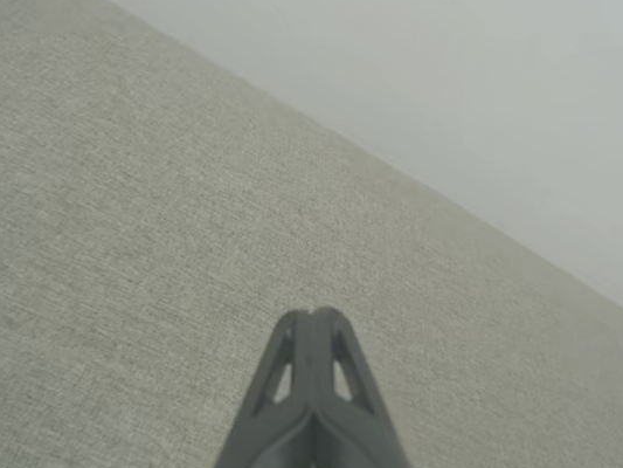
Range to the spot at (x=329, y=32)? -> I'd say 60.9 centimetres.
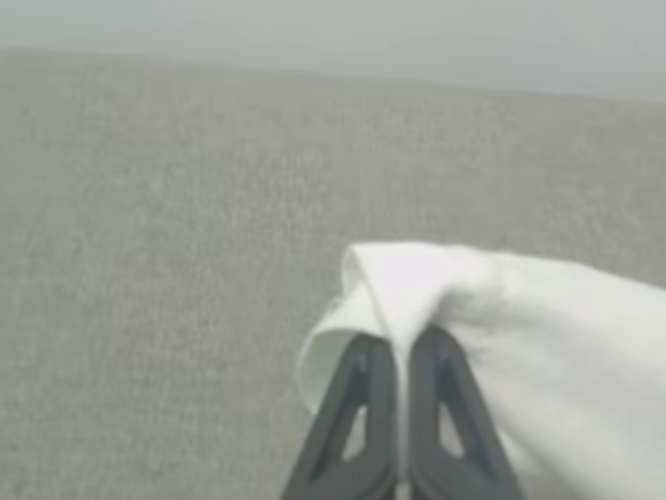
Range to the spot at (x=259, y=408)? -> I'd say 22.8 centimetres.
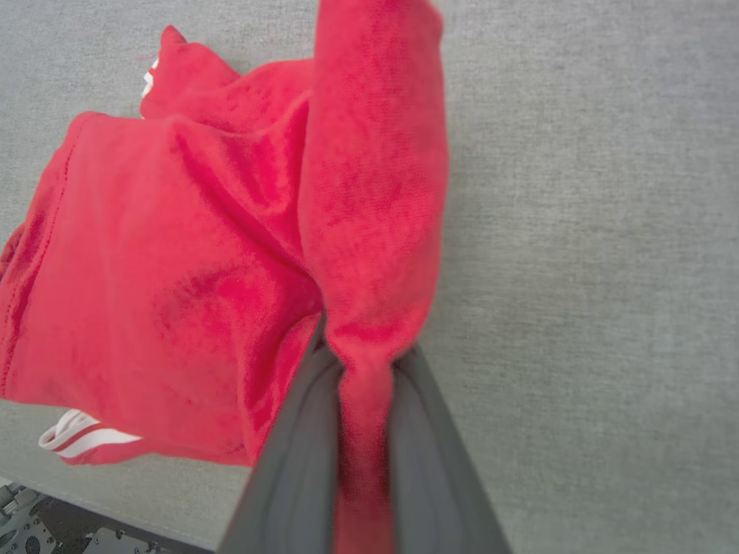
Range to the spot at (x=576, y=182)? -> I'd say 15.0 centimetres.
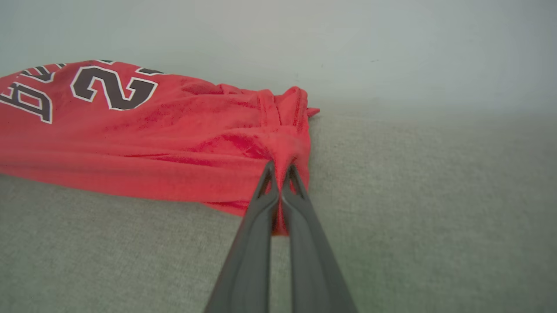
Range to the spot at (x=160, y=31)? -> I'd say 32.3 centimetres.
